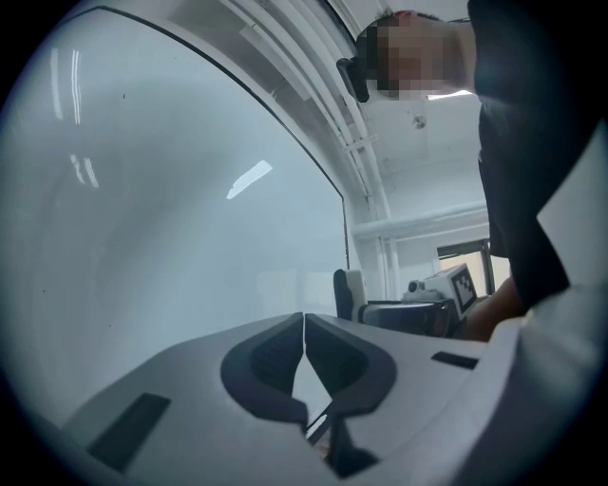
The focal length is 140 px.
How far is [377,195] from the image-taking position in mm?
2020

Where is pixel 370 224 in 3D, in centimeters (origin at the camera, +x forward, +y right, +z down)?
(194.5, 94.0, -26.7)

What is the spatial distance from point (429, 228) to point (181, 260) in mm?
2373

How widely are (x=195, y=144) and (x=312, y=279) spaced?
379 millimetres

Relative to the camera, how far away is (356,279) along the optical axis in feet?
0.535

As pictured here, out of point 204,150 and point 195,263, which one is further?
point 204,150

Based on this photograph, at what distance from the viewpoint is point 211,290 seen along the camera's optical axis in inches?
6.54

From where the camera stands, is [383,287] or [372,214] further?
[372,214]

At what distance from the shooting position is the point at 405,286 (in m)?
1.813

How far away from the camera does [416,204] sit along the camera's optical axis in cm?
193.8

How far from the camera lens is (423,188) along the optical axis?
75.51 inches

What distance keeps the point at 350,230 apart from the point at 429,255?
4.253 feet

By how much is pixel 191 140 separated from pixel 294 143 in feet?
1.140

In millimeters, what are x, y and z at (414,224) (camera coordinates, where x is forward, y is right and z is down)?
(1603, 1443, -244)

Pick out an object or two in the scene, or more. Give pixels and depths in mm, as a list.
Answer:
- whiteboard (171, 236): 135 mm

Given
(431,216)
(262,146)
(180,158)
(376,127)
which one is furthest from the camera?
(376,127)

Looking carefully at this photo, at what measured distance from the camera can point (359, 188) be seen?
2515mm

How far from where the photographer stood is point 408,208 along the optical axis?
6.576 ft
